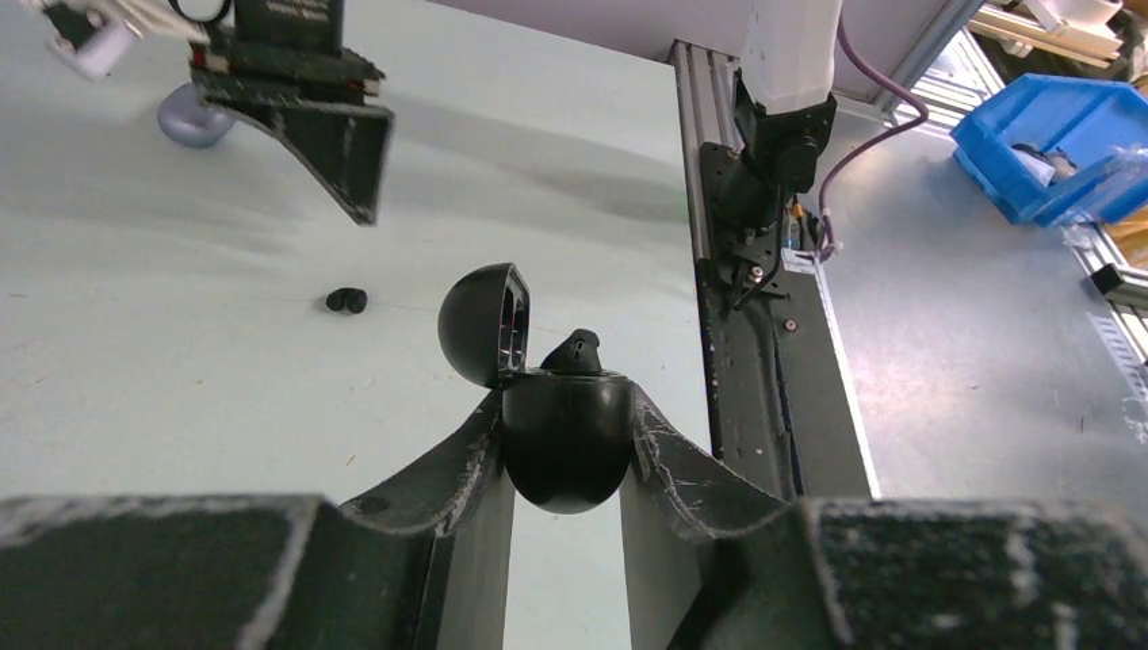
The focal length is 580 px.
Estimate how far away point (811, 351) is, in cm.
49.8
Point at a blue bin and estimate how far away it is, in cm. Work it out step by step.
Pixel: (1082, 115)
Endpoints: (1049, 76), (1049, 224)
Apparent size = 224 − 76 = 148 px
Physical size ≈ 18.0 cm
Distance = focal length × physical size / apparent size = 580 × 18.0 / 148 = 70.5 cm
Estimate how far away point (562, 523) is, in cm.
36.7
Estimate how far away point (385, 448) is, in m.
0.37
